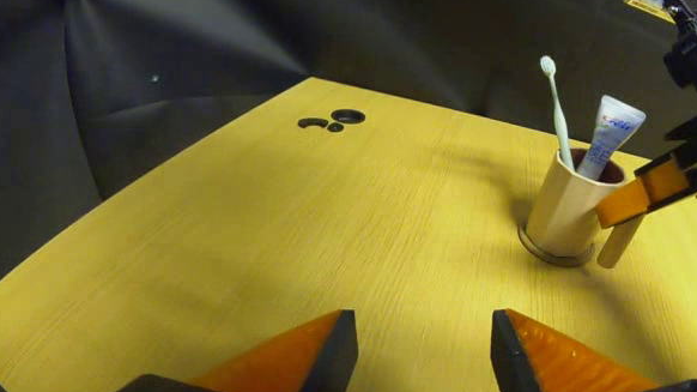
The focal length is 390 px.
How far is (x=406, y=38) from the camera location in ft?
1.897

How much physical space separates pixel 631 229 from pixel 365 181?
0.310m

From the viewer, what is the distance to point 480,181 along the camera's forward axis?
0.490 m

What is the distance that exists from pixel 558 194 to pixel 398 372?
0.236 metres

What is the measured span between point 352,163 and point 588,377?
43.8 centimetres

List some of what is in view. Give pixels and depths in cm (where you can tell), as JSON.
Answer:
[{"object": "yellow wooden table", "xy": [337, 234], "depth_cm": 39.6}, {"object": "pale green toothbrush", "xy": [558, 115]}, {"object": "round coaster", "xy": [550, 258], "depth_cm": 36.2}, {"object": "white toothpaste tube", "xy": [612, 132], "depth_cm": 28.2}]

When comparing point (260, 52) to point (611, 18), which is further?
point (260, 52)

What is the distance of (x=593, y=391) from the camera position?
0.266 feet

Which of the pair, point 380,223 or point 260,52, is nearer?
point 380,223

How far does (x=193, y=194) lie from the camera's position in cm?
42.7

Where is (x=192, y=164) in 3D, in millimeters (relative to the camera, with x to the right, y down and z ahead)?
(-207, -39, 475)

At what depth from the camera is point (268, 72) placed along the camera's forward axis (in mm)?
695

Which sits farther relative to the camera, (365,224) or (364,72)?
(364,72)

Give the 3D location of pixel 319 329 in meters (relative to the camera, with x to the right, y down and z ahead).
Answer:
(-0.014, 0.059, 0.143)

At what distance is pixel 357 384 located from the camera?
255mm

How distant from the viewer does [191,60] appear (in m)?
0.666

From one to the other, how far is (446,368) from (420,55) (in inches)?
21.06

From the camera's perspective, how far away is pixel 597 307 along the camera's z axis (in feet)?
1.011
